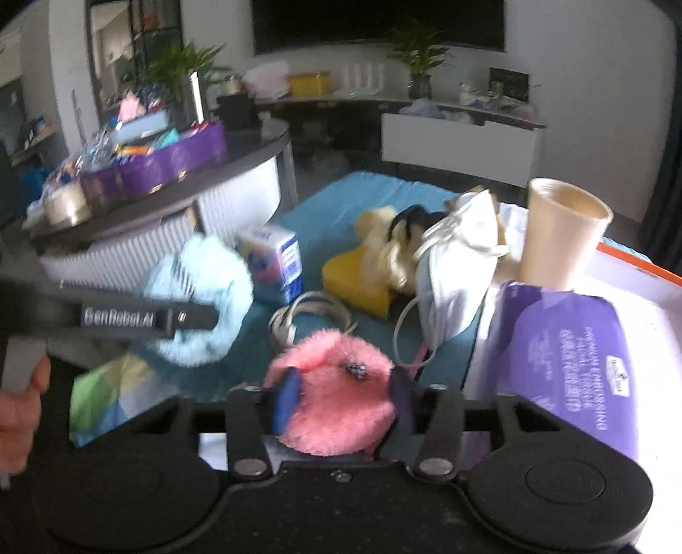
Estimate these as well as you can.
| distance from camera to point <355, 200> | 40.1 centimeters |
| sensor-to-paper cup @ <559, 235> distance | 19.9 centimeters |
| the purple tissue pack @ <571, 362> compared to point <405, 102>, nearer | the purple tissue pack @ <571, 362> |
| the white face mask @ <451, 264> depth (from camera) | 18.7 centimeters |
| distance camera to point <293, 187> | 74.4 centimeters |
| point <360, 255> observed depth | 24.6 centimeters |
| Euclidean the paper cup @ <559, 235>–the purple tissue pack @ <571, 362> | 13.2 centimeters |
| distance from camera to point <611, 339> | 12.0 centimeters |
